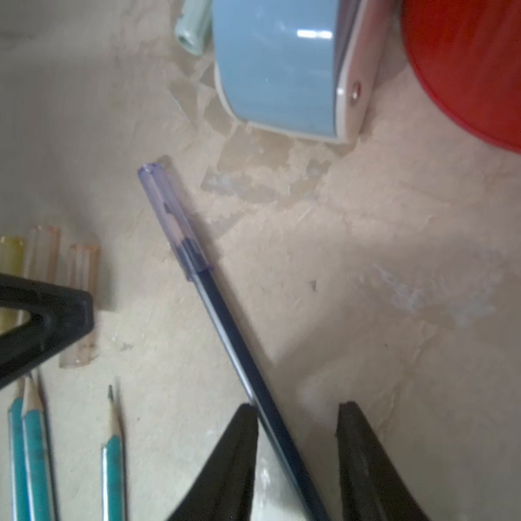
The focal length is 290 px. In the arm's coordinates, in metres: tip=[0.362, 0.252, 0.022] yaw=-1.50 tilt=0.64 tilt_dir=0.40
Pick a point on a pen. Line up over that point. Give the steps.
Pen: at (162, 196)
Going straight down, the gripper lands at: (305, 415)
Offset right in the image ≈ -0.060 m
Offset up in the image ≈ 0.076 m
Image right, in the arm's axes = (cos(yaw), sin(yaw)) = (cos(-1.50), sin(-1.50)) = (0.071, -0.997)
Image up, in the arm's axes = (-sin(yaw), cos(yaw)) = (0.997, 0.071)
Move = offset right · image right + offset up · image up = -0.060 · (0.071, -0.997) + 0.076 · (0.997, 0.071) = (0.072, 0.065) m
Target = tip + move = (0.362, 0.252) + (0.072, 0.065) = (0.434, 0.317) m
Length of the move = √(0.072² + 0.065²) = 0.097 m
Already lined up (within 0.02 m)? 0.097 ≥ 0.02, so no
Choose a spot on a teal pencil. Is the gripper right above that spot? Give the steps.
Teal pencil: at (37, 460)
Going straight down, the gripper lands at: (305, 415)
Offset right in the image ≈ -0.116 m
Offset up in the image ≈ -0.026 m
Image right, in the arm's axes = (cos(yaw), sin(yaw)) = (cos(-1.50), sin(-1.50)) = (0.071, -0.997)
Image up, in the arm's axes = (-sin(yaw), cos(yaw)) = (0.997, 0.071)
Move = offset right · image right + offset up · image up = -0.116 · (0.071, -0.997) + (-0.026) · (0.997, 0.071) = (-0.034, 0.114) m
Target = tip + move = (0.362, 0.252) + (-0.034, 0.114) = (0.328, 0.366) m
Length of the move = √((-0.034)² + 0.114²) = 0.119 m
Lined up (within 0.02 m)? 0.119 ≥ 0.02, so no
